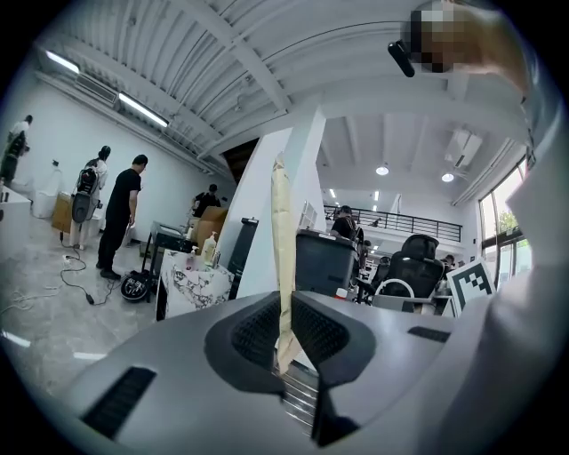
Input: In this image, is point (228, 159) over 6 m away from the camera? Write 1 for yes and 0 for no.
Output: 0
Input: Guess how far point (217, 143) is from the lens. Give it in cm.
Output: 220.9
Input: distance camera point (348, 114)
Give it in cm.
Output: 107.4
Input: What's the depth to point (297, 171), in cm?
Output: 93.2
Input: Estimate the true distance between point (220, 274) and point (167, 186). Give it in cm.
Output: 322.7
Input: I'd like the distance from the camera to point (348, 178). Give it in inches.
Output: 222.3
